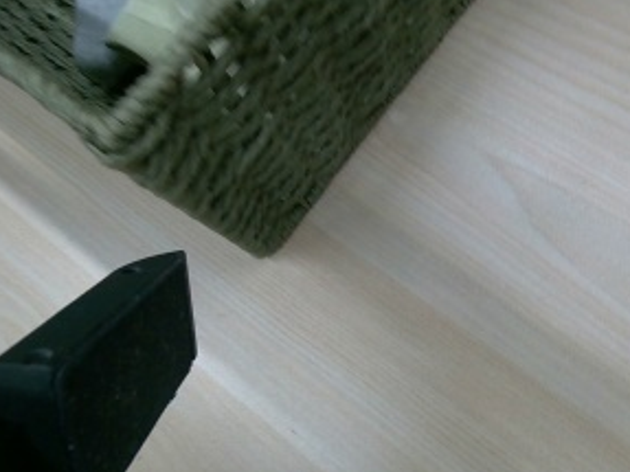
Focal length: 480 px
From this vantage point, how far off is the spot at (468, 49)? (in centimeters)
21.7 centimeters.

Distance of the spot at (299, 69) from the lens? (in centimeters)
14.4 centimeters.

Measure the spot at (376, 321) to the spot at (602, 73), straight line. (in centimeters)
14.9 centimeters.

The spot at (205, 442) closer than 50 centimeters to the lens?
Yes.

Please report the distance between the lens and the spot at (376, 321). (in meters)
0.201 meters.

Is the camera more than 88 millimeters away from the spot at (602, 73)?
Yes.

